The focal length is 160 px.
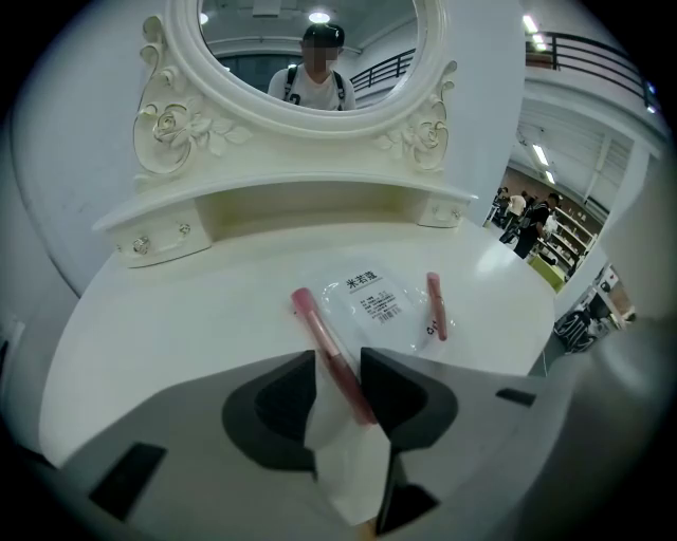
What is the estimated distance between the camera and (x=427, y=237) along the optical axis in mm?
280

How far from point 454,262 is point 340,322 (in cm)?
21.8

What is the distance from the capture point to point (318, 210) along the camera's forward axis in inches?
12.53

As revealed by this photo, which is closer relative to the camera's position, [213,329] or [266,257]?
[213,329]

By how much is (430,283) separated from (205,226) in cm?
30.6

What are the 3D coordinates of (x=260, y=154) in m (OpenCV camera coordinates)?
(-0.130, -0.202, 0.222)

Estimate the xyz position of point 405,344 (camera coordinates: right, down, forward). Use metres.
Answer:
(0.056, 0.059, 0.117)

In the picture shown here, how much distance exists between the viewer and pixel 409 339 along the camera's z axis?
0.121m

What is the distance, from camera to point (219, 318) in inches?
4.86

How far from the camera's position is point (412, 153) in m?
0.303

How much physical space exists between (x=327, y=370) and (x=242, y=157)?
0.327 metres

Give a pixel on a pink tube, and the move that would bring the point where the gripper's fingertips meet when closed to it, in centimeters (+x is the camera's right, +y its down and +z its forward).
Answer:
(317, 329), offset (-2.3, -0.8, 1.1)

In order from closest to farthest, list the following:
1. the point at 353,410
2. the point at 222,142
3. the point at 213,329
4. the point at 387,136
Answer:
1. the point at 353,410
2. the point at 213,329
3. the point at 222,142
4. the point at 387,136

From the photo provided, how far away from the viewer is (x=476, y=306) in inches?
6.12

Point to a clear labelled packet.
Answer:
(370, 300)

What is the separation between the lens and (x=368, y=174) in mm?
212

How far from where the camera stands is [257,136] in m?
0.201

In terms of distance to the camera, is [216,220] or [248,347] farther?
[216,220]

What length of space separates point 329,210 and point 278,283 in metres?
0.220
